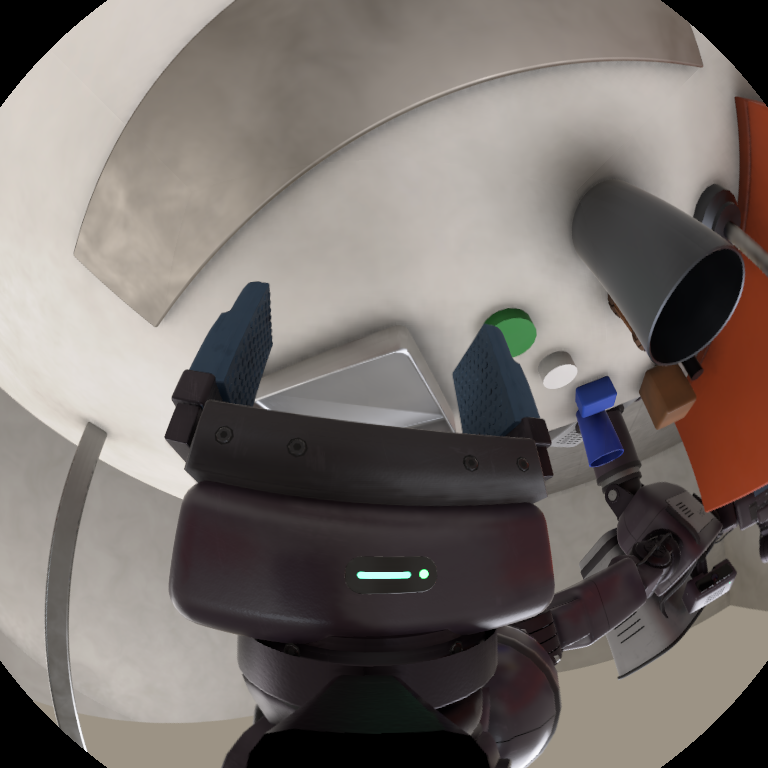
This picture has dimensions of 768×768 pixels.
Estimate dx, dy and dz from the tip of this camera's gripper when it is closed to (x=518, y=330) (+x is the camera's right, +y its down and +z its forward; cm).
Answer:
(11.5, -2.0, 8.3)

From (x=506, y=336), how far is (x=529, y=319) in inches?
0.96

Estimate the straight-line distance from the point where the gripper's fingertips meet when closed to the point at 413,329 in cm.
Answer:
10.8

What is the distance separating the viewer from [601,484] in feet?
2.194

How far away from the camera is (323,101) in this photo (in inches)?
3.49

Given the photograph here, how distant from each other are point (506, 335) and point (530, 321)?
0.024 metres

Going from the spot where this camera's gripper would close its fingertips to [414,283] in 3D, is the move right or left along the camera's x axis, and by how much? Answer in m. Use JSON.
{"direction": "right", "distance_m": 0.027}

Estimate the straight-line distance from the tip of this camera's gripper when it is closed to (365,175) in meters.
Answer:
0.096

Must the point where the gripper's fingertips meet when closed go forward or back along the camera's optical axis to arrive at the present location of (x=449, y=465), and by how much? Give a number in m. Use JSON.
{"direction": "back", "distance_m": 0.061}

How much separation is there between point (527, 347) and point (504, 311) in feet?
0.141

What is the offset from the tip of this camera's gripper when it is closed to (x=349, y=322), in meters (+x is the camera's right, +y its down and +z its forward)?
(-0.023, -0.026, 0.096)

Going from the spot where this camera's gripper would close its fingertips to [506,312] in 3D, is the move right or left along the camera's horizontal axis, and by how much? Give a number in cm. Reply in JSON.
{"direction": "right", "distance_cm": 10.3}

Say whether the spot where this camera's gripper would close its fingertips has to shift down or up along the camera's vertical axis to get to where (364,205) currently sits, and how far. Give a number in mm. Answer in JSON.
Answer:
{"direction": "up", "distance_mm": 84}

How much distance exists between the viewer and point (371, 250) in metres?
0.175

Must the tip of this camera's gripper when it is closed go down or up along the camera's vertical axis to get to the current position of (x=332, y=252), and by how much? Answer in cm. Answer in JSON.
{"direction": "up", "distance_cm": 6.4}

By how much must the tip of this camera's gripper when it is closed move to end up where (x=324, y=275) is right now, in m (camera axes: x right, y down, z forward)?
(-0.037, -0.053, 0.060)

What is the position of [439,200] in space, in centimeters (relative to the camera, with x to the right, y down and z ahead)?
(3.4, -11.1, 14.6)

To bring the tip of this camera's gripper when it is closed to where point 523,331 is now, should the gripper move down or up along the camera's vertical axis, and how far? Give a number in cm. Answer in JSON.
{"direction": "up", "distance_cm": 1.9}

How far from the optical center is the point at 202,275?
17.9 cm

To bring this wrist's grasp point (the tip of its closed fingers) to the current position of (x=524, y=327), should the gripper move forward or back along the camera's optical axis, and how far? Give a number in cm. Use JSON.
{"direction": "forward", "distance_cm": 8.0}
